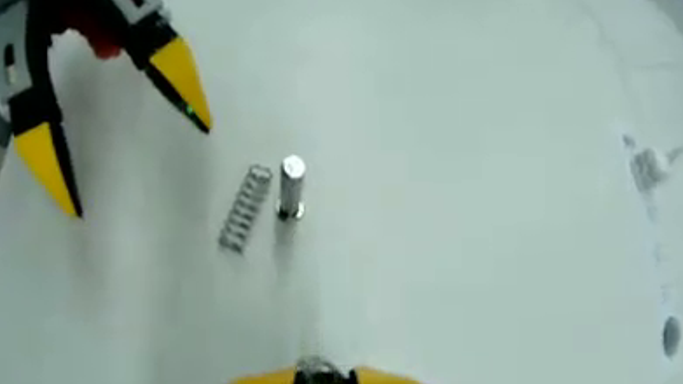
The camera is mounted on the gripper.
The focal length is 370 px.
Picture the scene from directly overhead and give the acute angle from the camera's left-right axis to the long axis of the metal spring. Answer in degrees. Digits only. 72
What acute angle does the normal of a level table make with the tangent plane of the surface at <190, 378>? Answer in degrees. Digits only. 90
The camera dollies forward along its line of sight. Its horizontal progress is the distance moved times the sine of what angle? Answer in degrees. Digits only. 25
